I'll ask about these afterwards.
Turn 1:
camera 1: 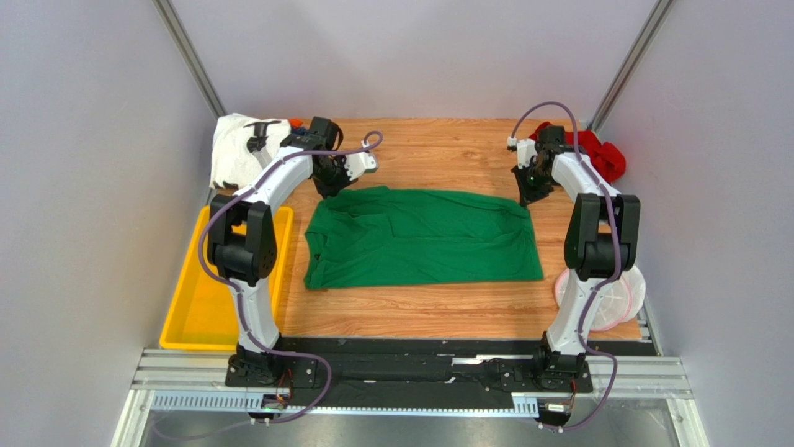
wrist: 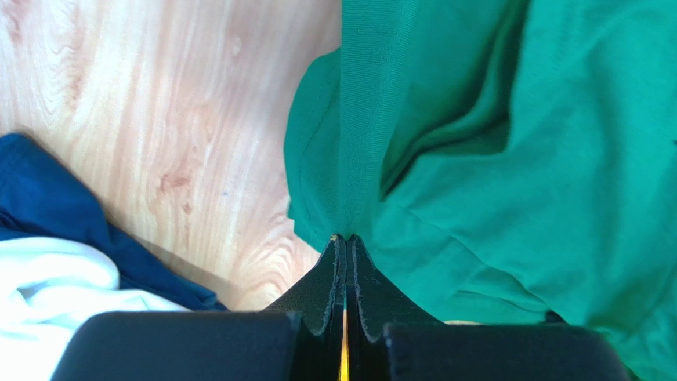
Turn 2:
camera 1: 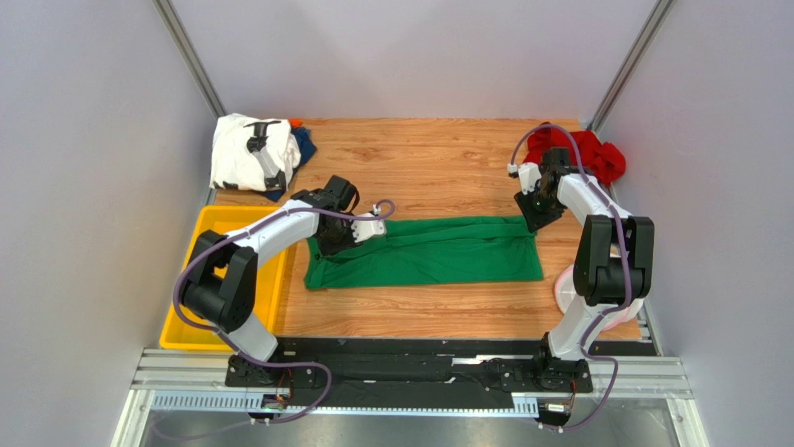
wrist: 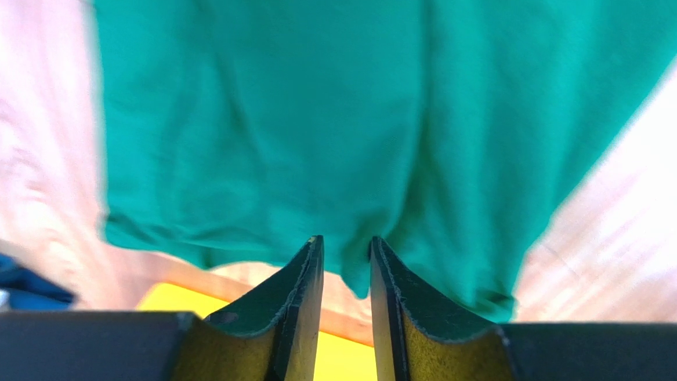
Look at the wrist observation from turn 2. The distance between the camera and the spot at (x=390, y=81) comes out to 0.134 m.
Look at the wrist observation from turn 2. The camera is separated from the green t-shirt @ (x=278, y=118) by 0.154 m.
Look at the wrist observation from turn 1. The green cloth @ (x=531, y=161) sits 0.188 m from the camera.
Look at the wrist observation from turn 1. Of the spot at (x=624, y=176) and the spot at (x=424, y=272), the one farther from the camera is the spot at (x=424, y=272).
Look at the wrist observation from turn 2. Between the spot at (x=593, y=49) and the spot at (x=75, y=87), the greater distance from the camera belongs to the spot at (x=75, y=87).
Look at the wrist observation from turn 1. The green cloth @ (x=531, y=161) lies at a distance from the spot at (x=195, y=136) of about 0.191 m.
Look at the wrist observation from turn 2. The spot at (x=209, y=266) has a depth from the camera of 0.226 m.
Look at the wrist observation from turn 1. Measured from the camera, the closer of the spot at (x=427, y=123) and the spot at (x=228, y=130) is the spot at (x=427, y=123).
